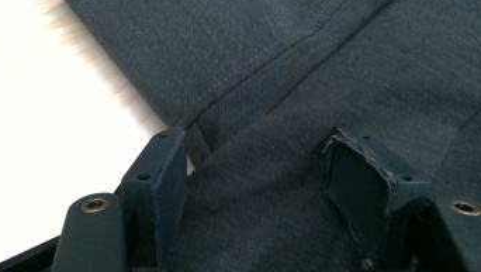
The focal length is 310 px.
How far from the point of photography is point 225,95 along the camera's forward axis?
0.12 meters

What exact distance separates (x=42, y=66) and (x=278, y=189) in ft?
0.42

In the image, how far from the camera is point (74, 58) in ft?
0.51

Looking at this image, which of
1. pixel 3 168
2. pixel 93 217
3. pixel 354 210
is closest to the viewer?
pixel 93 217

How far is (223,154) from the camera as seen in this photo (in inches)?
4.57

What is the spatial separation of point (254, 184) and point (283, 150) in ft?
0.06

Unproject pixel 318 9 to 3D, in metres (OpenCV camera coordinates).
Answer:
(0.041, -0.067, 0.163)

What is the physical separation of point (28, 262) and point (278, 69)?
111 millimetres

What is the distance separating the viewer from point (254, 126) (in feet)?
0.41

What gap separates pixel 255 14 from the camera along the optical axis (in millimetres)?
149

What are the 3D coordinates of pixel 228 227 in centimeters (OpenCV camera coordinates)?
(-0.4, 3.1, 10.4)

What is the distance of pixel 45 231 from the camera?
11.3 cm

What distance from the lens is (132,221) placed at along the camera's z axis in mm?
71

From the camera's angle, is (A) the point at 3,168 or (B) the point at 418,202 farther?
(A) the point at 3,168

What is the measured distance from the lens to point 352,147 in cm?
9.1

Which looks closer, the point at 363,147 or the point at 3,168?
the point at 363,147

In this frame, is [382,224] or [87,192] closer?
[382,224]

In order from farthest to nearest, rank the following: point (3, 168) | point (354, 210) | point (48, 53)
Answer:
point (48, 53) → point (3, 168) → point (354, 210)

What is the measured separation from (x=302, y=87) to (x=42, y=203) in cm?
11.9

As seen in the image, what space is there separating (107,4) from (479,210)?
168 millimetres

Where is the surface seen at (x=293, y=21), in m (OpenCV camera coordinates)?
(0.026, -0.057, 0.153)

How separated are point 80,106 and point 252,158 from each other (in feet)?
0.28

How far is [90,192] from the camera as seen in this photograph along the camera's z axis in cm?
12.3
